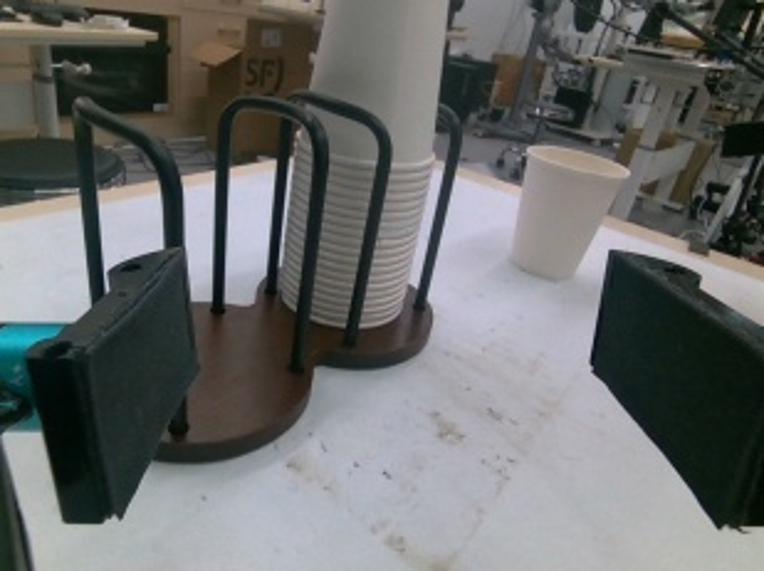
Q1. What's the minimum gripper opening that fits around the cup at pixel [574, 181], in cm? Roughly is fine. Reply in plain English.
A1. From the image, the width of the cup at pixel [574, 181] is estimated at 6 centimeters.

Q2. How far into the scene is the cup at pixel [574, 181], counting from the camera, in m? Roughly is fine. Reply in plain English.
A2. The cup at pixel [574, 181] is at a depth of 0.38 meters.

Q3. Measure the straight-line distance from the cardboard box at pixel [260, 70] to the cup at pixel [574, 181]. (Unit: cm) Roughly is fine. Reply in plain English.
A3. A straight line from the cardboard box at pixel [260, 70] to the cup at pixel [574, 181] would be 248 centimeters long.

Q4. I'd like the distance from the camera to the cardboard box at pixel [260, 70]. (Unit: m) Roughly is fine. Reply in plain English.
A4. The camera sees the cardboard box at pixel [260, 70] at a depth of 2.61 meters.

